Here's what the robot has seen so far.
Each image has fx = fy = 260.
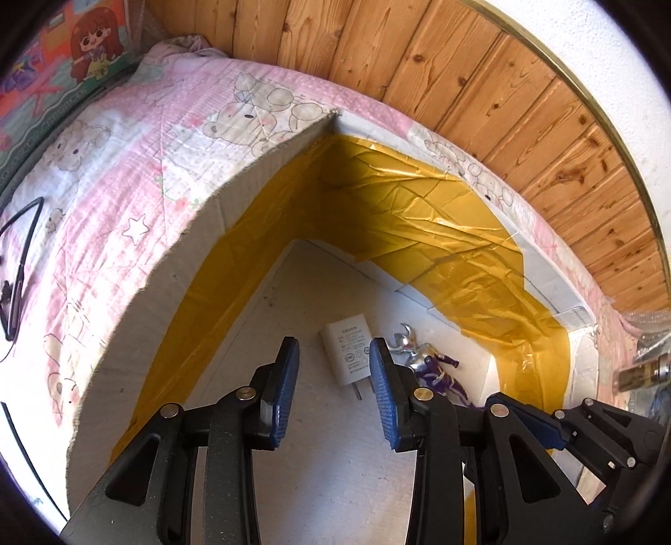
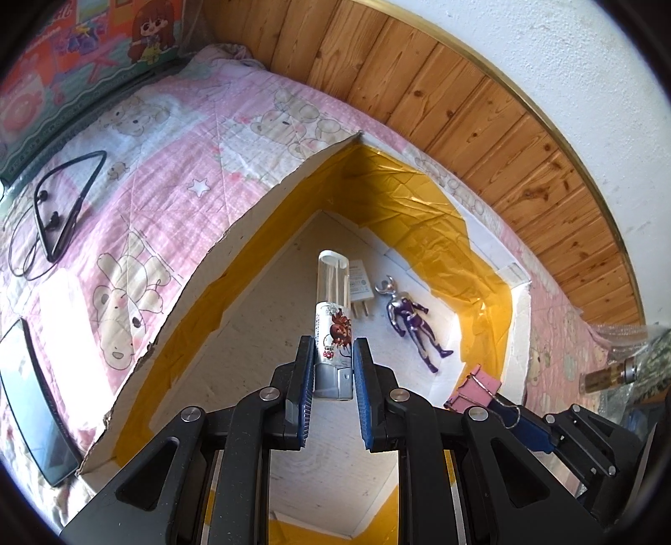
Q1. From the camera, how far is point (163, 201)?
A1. roughly 233 mm

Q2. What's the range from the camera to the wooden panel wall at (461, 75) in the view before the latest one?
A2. roughly 231 mm

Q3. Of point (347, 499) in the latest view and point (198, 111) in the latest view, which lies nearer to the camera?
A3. point (347, 499) in the latest view

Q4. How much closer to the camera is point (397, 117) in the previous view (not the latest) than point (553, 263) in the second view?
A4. 155 mm

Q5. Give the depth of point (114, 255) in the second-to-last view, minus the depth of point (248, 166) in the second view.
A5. -130 mm

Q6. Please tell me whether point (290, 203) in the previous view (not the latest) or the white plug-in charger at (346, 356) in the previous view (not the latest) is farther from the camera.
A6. the white plug-in charger at (346, 356) in the previous view (not the latest)

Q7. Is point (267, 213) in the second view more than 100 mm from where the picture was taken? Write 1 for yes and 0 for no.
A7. 1

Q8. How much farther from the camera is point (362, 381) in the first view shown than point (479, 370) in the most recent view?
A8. 55 mm

